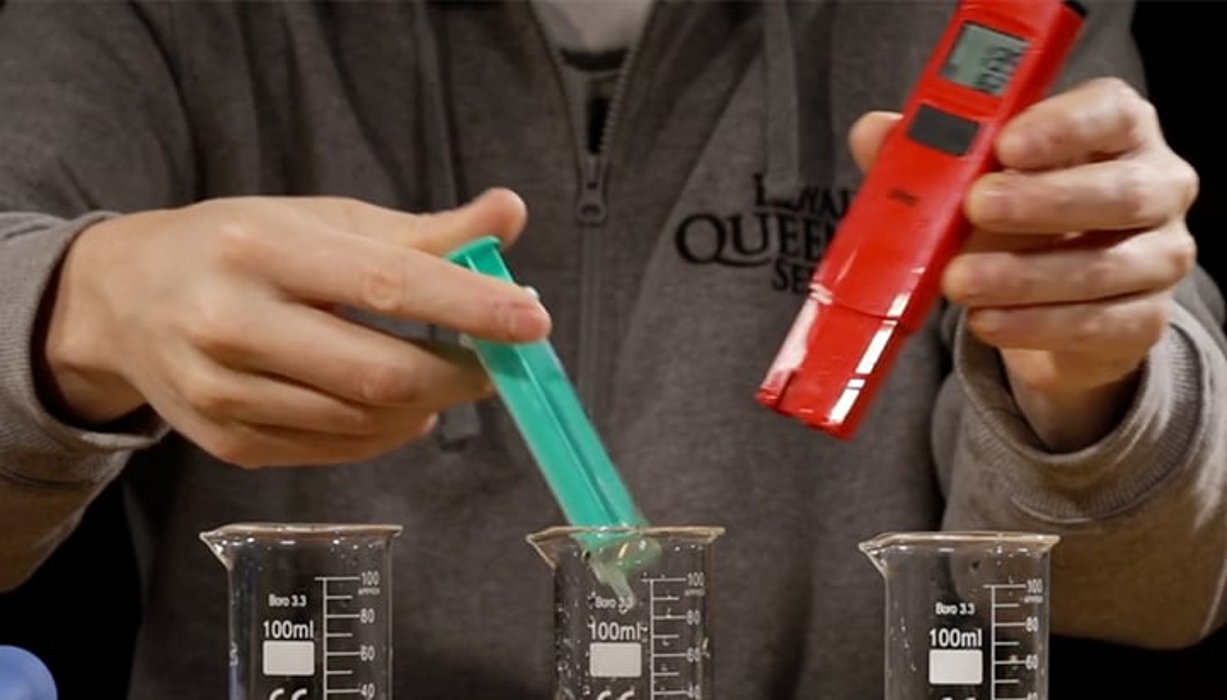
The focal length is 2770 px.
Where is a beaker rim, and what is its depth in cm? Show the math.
Location: (305, 530)
Endpoints: (201, 533), (403, 528)
Size in the image = sqrt((403 - 201)^2 + (533 - 528)^2) = 202 px
Physical size ≈ 5.7 cm
Distance = focal length * physical size / size in the image = 2770 * 5.7 / 202 = 78.2 cm
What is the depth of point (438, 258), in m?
0.786
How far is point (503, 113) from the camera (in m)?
1.070
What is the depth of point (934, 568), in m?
0.774
